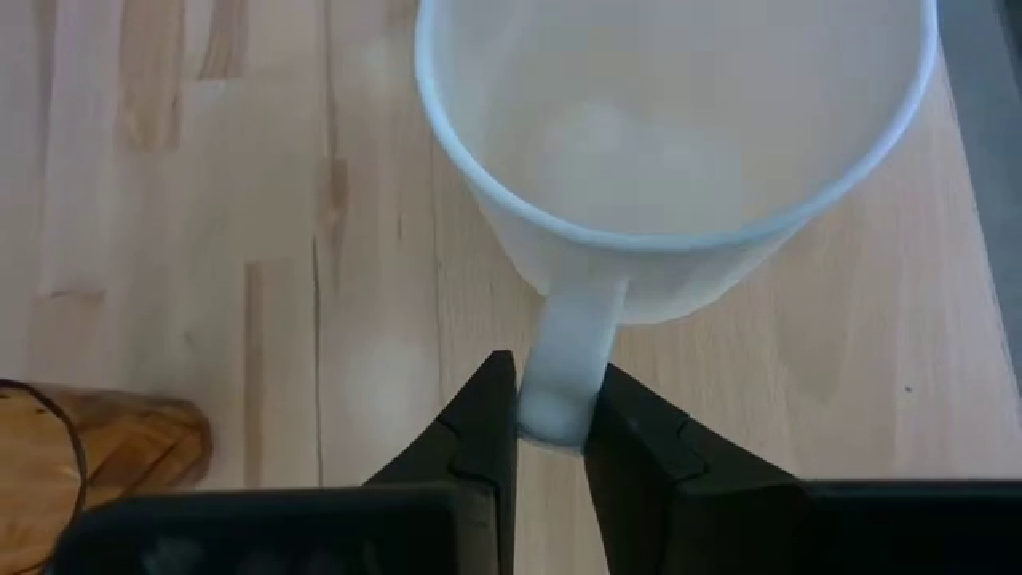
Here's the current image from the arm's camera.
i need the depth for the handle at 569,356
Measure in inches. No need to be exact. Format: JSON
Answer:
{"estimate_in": 4}
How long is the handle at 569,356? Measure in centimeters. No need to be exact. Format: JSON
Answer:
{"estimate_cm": 3}
